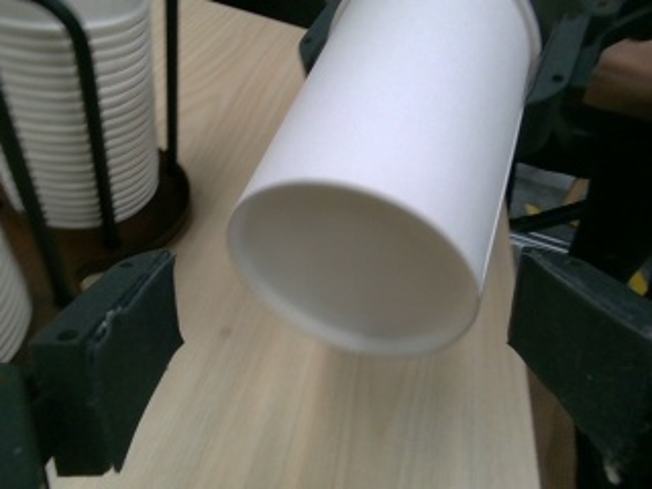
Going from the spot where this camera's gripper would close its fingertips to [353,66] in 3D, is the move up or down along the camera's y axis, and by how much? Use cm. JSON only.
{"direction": "up", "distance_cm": 4.9}

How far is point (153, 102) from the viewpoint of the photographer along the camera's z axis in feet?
0.688

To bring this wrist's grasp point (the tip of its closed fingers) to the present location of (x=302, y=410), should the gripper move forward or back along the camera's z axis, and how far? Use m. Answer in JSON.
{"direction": "forward", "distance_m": 0.077}

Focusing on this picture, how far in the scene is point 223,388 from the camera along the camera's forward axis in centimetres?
18.9

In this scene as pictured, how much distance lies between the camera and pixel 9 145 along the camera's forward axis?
5.05 inches

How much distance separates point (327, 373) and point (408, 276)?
0.410ft

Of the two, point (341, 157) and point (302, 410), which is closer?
point (341, 157)

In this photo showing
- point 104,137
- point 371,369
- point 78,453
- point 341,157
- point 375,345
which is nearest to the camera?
point 78,453

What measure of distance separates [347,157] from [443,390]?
0.538ft

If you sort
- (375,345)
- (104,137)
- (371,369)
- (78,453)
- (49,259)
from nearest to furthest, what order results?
(78,453) → (375,345) → (49,259) → (104,137) → (371,369)

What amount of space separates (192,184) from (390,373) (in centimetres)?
16.4

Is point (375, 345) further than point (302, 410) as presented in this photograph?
No

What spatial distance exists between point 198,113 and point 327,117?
266mm

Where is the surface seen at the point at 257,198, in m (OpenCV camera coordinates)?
(-0.014, -0.009, 0.091)

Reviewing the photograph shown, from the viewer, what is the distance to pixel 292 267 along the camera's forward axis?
103 millimetres

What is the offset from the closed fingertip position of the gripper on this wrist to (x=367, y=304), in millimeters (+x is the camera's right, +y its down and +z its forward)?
(6, 6, -10)

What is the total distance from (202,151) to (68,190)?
0.378ft

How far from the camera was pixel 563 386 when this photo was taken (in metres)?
0.082

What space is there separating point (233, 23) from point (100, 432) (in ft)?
1.584

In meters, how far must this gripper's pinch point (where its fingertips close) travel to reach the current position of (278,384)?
0.102

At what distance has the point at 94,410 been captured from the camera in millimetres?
63

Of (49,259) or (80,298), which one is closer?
(80,298)

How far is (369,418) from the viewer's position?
0.642 feet

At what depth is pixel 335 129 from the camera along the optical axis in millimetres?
91

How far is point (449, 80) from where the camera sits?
0.099m

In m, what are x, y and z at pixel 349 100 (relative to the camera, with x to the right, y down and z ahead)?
(0.005, -0.031, 0.095)

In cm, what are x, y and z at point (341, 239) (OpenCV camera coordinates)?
(0.3, -0.1, 9.2)
